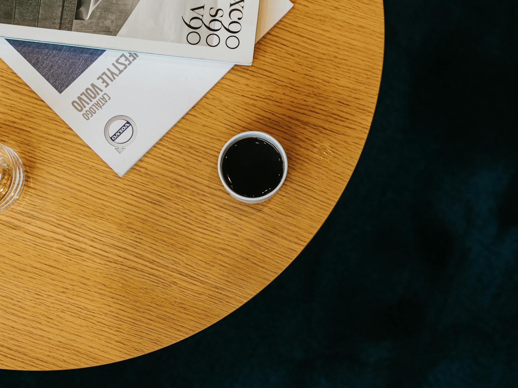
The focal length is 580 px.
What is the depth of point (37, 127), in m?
0.526
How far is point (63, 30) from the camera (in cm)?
51.6
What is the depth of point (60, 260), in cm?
51.6
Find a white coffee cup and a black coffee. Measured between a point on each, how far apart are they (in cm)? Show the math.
White coffee cup: at (269, 141), depth ≈ 50.0 cm
Black coffee: at (252, 167), depth ≈ 50.4 cm
Gap in the image plane ≈ 2.7 cm
Depth gap = 50.4 - 50.0 = 0.4 cm
Straight-line distance = √(gap in the image plane² + depth gap²) = √(2.7² + 0.4²) = 2.7 cm
